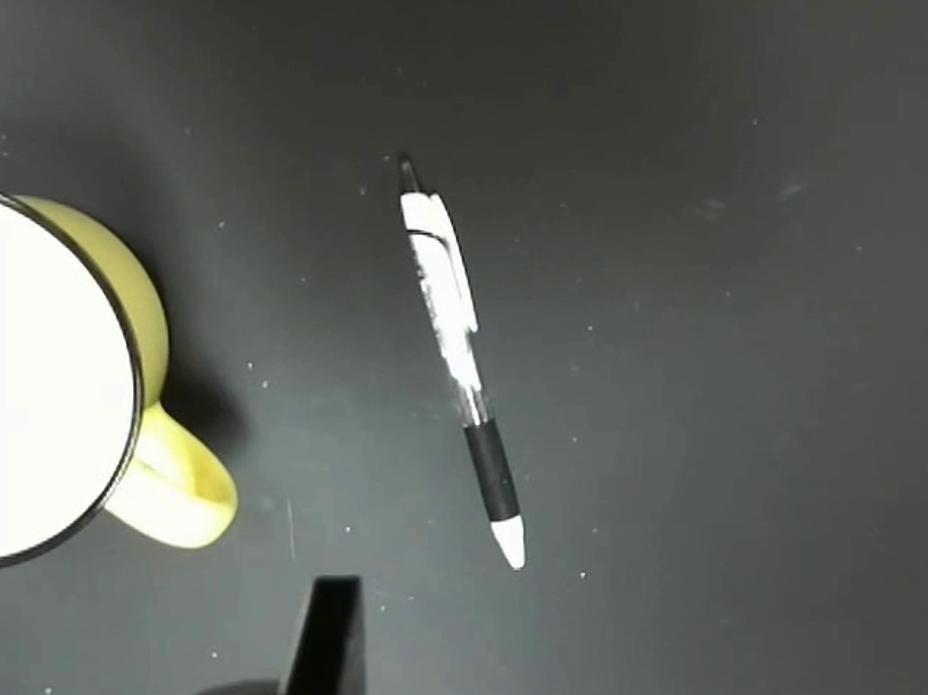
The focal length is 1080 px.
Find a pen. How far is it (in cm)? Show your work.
Location: (422, 207)
Endpoints: (411, 162), (521, 567)
Span in the image = √((521 - 411)² + (567 - 162)²) = 420 px
Real span ≈ 14.1 cm
Depth = focal length · real span / span in the image = 1080 · 14.1 / 420 = 36.3 cm
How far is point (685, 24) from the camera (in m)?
0.34
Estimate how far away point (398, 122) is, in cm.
33.6
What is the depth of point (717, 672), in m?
0.40
